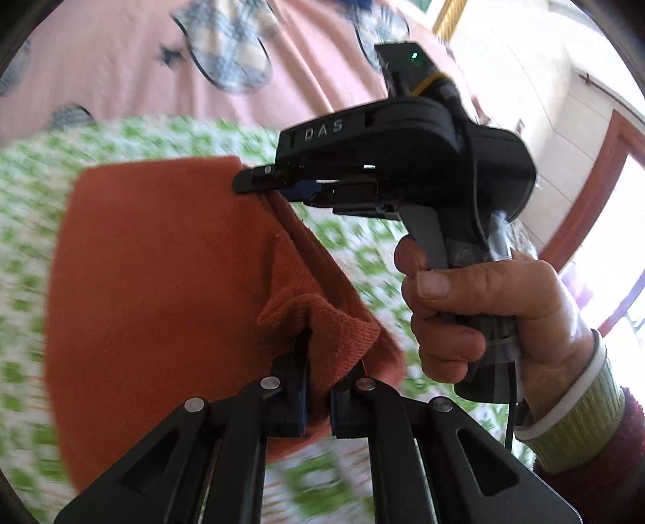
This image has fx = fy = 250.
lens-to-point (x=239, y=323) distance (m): 0.144
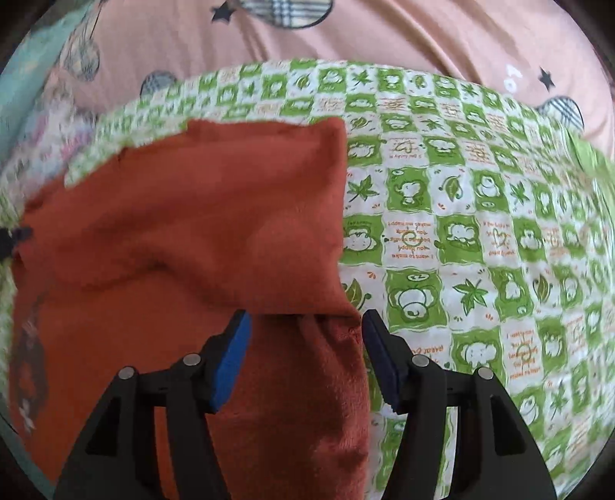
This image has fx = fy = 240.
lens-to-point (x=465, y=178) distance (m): 0.176
